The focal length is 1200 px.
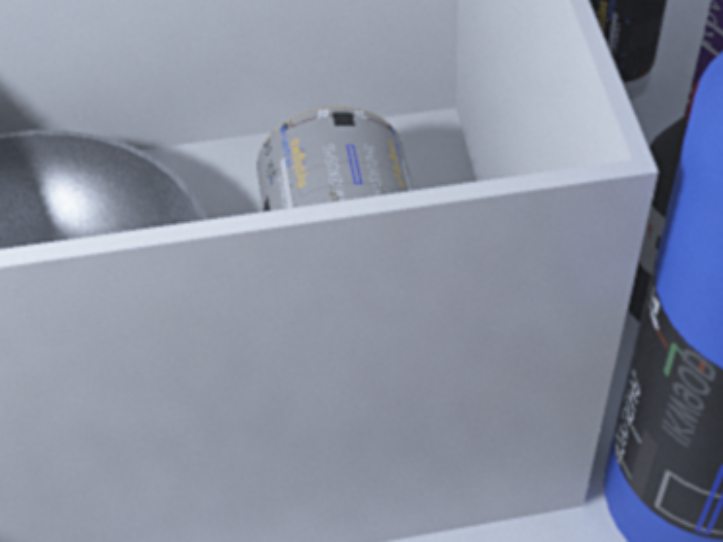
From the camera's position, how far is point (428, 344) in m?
0.408

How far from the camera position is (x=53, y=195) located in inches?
24.71

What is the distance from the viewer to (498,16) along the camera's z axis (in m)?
0.525

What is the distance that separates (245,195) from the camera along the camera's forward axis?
25.49 inches

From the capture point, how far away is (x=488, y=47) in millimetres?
558

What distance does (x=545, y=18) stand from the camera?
442 millimetres
